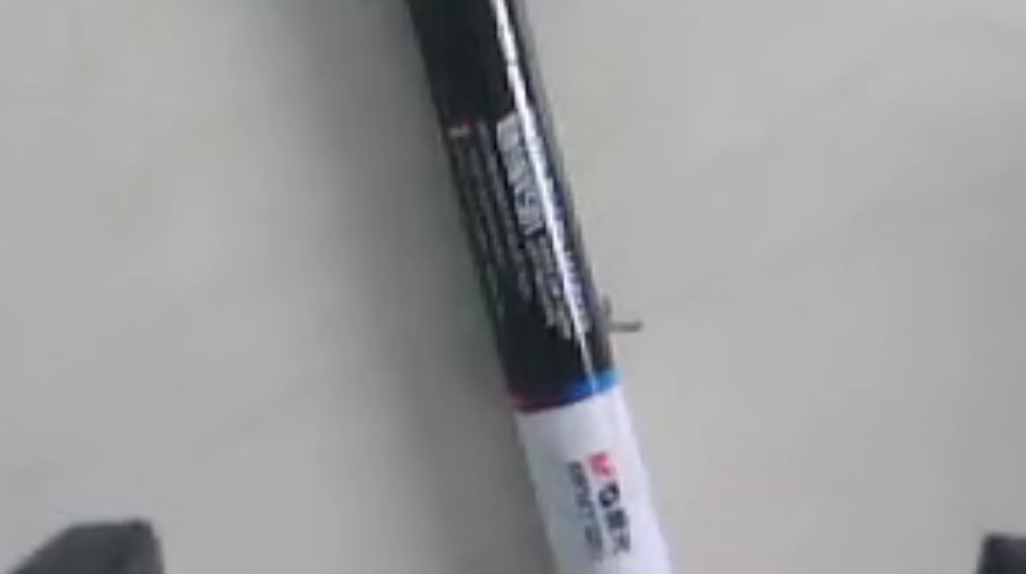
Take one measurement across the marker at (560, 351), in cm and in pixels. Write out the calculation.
Actual size ~ 1.4 cm
Endpoints: (504, 366), (605, 341)
Size in pixels = sqrt((605 - 504)**2 + (366 - 341)**2) = 104 px
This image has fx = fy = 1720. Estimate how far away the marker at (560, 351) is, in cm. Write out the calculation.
Distance = focal length * actual size / size in pixels = 1720 * 1.4 / 104 = 23.2 cm
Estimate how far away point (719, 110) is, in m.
0.236
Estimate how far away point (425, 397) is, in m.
0.235
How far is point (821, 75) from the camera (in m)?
0.238
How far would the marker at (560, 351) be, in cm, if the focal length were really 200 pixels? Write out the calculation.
Distance = focal length * actual size / size in pixels = 200 * 1.4 / 104 = 2.7 cm
